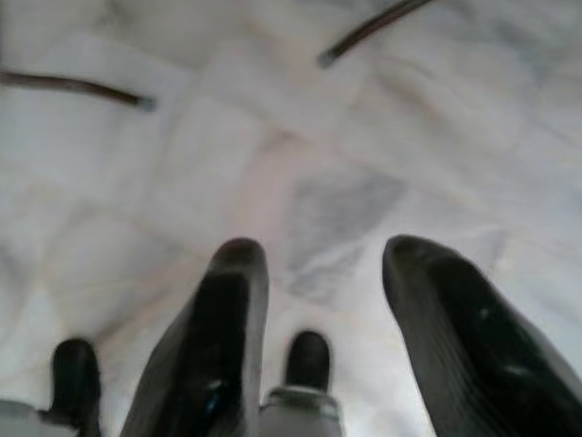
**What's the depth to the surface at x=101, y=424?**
Depth: 25.0 in.

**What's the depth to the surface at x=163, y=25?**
Depth: 32.6 in.

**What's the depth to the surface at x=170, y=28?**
Depth: 32.6 in.

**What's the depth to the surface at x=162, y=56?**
Depth: 32.1 in.

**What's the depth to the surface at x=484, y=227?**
Depth: 26.3 in.

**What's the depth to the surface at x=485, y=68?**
Depth: 30.9 in.

